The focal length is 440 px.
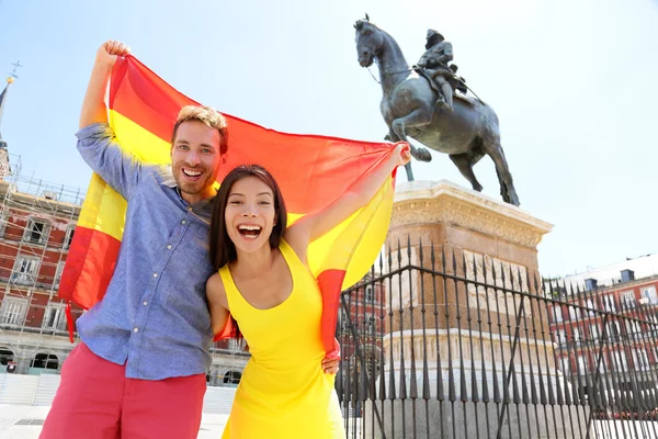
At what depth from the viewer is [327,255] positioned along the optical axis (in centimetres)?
228

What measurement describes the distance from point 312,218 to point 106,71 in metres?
1.31

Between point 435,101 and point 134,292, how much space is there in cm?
584

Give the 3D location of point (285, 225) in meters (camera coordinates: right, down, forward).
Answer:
(-0.20, 0.03, 2.00)

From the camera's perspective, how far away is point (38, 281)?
33.0 metres

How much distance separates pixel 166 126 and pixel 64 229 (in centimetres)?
3751

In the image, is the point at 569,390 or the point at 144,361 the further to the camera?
the point at 569,390

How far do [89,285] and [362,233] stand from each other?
138 centimetres

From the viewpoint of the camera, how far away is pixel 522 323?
5.98 meters

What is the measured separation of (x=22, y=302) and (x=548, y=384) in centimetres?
3726

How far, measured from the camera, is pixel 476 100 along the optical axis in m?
7.35

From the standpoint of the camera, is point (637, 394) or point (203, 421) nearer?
point (637, 394)

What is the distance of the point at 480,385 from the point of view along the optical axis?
501cm

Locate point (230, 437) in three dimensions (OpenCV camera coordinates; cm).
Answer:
(-40, 89, 179)

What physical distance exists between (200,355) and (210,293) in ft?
0.82

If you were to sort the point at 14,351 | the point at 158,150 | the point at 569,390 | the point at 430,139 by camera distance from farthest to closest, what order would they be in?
the point at 14,351 > the point at 430,139 > the point at 569,390 > the point at 158,150

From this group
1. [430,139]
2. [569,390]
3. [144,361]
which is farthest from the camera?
[430,139]

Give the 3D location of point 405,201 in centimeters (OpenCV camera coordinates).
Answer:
(101, -24, 577)

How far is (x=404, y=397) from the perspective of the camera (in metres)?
3.97

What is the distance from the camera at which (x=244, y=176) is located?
186 cm

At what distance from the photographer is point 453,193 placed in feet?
18.5

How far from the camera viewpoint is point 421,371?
494cm

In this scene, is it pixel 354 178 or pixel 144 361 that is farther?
pixel 354 178
